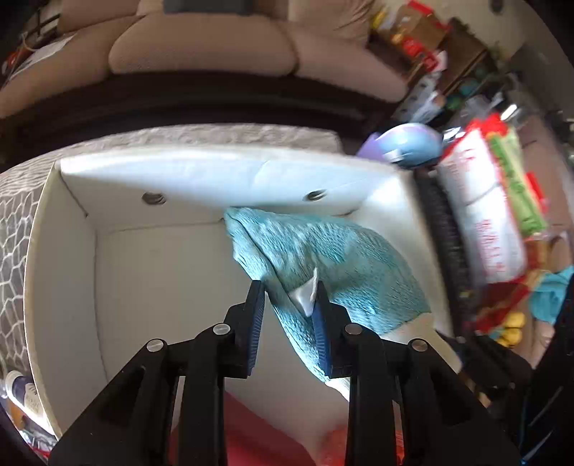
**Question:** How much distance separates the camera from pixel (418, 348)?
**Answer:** The depth is 6.3 cm.

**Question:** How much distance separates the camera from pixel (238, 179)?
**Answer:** The depth is 15.5 cm.

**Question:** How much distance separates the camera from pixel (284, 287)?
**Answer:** The depth is 12.4 cm.

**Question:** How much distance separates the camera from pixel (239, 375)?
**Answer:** The depth is 6.5 cm.

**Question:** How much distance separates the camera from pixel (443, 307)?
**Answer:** The depth is 15.2 cm.

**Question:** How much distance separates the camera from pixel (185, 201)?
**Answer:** The depth is 16.3 cm.

